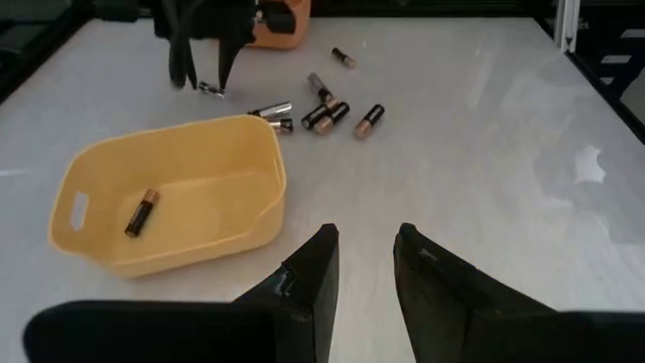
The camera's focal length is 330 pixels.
Operator: does the camera sit more than 40 centimetres from the yellow bin located at (x=172, y=192)
Write 1 for yes and 0 for no.
Robot: 0
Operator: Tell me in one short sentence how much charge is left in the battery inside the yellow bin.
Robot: I can't tell from the photo how much charge it has left.
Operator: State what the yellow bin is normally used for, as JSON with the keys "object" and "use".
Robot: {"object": "yellow bin", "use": "holding and storing small items"}
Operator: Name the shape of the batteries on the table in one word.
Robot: Cylindrical
